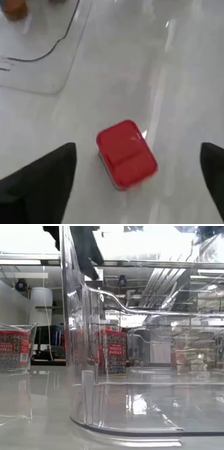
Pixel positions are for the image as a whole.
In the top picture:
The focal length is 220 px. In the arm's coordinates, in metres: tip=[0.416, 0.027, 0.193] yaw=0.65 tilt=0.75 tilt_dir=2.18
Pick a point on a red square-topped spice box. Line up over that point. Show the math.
Red square-topped spice box: at (126, 154)
Where the gripper would land: (127, 181)
Gap right in the picture: about -0.001 m
Gap up in the picture: about 0.027 m
Picture right, in the arm's axes = (cos(yaw), sin(yaw)) = (cos(0.65), sin(0.65)) = (0.796, 0.605)
Picture up, in the arm's axes = (-sin(yaw), cos(yaw)) = (-0.605, 0.796)
Move = gap right * picture right + gap up * picture up = -0.001 * (0.796, 0.605) + 0.027 * (-0.605, 0.796) = (-0.017, 0.021) m
New position = tip + move = (0.416, 0.027) + (-0.017, 0.021) = (0.399, 0.048) m
Distance to move = sqrt((-0.017)^2 + 0.021^2) = 0.027 m
Lined up before moving (within 0.02 m)? 0.027 >= 0.02, so no
